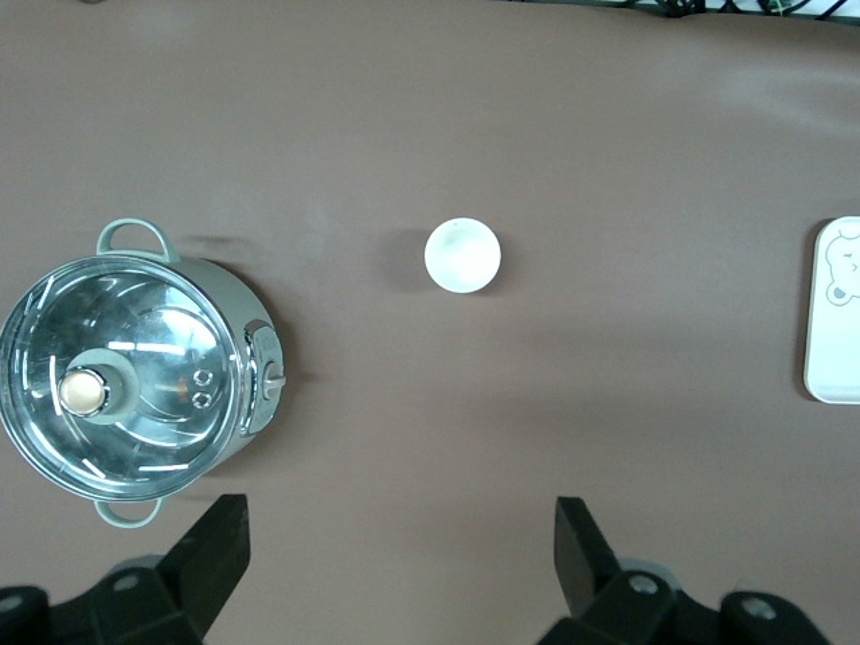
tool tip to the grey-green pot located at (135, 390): 16 in
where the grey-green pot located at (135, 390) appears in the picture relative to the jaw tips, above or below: above
